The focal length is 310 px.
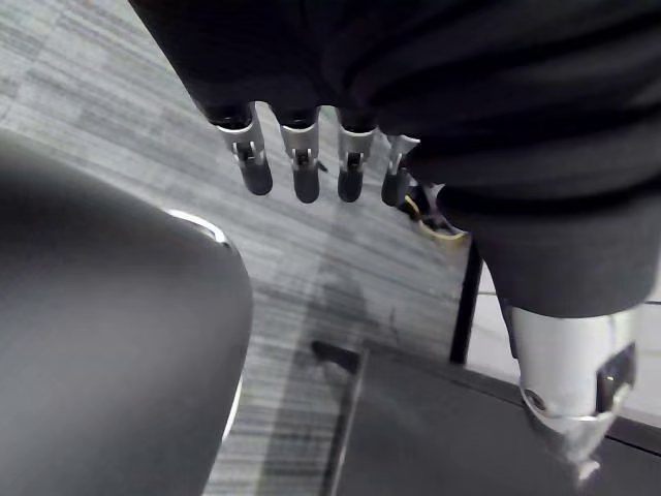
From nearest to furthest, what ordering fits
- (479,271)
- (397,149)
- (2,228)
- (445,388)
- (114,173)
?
1. (2,228)
2. (397,149)
3. (445,388)
4. (114,173)
5. (479,271)

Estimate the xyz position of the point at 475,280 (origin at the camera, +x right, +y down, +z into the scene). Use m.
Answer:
(0.410, 0.067, 0.943)

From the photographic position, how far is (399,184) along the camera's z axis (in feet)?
0.572

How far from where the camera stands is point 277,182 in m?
0.700

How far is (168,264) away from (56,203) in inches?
1.11

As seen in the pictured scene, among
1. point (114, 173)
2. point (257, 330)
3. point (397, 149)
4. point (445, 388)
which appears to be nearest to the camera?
point (397, 149)

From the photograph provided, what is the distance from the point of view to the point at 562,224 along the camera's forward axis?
0.056 metres

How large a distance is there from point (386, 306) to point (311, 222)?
12.02 inches

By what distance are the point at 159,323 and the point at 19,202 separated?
3.9cm

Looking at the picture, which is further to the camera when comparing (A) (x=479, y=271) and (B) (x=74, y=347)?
(A) (x=479, y=271)

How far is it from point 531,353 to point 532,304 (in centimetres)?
2.1

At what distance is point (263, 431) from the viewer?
65.7cm

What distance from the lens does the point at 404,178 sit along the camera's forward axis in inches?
6.54

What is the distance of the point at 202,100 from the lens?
9.3cm

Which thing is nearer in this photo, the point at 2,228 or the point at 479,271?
the point at 2,228

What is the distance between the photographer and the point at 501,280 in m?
0.080

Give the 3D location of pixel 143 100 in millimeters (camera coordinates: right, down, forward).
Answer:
(-363, -291, 576)

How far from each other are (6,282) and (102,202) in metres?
0.031

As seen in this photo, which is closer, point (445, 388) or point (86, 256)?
point (86, 256)

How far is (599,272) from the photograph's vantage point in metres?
0.061

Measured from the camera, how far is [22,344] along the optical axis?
0.198 feet

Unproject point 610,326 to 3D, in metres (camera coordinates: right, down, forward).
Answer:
(0.064, 0.016, 0.074)
